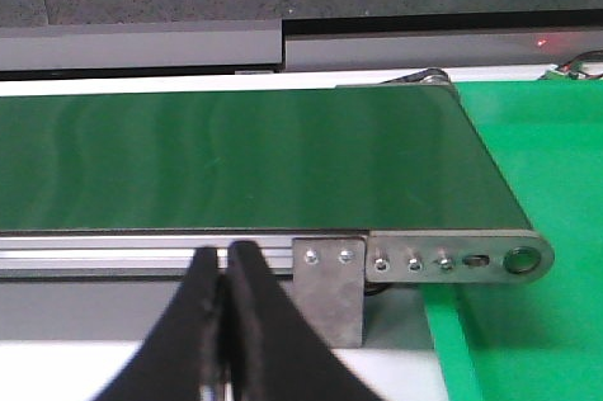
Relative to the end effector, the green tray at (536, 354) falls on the right.
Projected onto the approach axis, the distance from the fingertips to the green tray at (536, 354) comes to 14.8 cm.
